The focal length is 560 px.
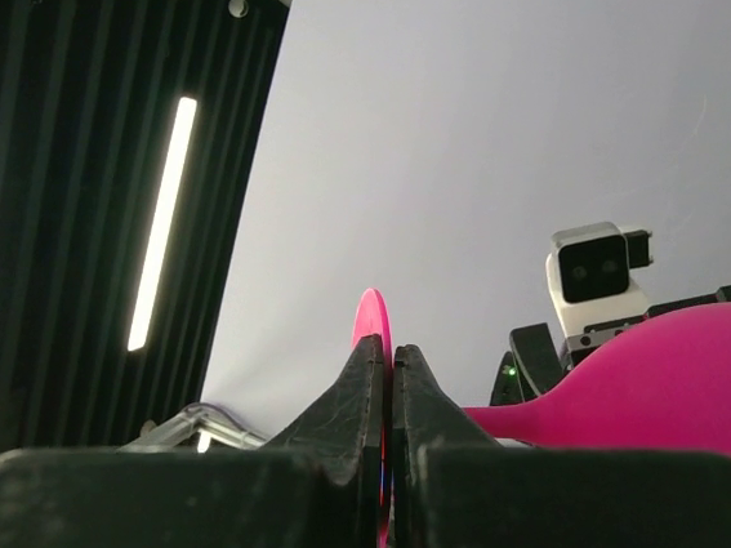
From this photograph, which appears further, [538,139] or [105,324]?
[105,324]

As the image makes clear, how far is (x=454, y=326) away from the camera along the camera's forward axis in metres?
0.868

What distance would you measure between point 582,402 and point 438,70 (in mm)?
749

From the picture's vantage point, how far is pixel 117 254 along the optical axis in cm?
230.5

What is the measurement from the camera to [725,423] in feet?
0.461

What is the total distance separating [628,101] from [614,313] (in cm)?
54.1

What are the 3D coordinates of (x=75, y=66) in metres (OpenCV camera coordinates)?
(-0.937, -0.673, 1.863)

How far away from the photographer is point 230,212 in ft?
9.586

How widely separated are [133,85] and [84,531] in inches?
90.90

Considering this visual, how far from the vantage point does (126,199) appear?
2244 millimetres

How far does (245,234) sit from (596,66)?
60.0cm

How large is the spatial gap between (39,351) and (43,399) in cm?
22.7

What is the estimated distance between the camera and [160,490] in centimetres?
3.3

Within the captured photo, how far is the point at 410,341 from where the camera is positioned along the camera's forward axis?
0.893m

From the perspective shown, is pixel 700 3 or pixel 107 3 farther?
pixel 107 3

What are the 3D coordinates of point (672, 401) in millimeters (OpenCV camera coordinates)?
(84, 35, 145)

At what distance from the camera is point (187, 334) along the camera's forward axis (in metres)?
2.963

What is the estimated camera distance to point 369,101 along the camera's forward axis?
2.814 feet

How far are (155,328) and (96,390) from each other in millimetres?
378

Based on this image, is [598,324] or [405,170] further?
[405,170]

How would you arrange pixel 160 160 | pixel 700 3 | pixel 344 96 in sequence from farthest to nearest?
pixel 160 160, pixel 344 96, pixel 700 3

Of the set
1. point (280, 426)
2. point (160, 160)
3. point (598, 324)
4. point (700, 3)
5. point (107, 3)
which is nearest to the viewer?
point (598, 324)

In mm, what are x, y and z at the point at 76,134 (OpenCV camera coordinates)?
(-963, -466, 1924)
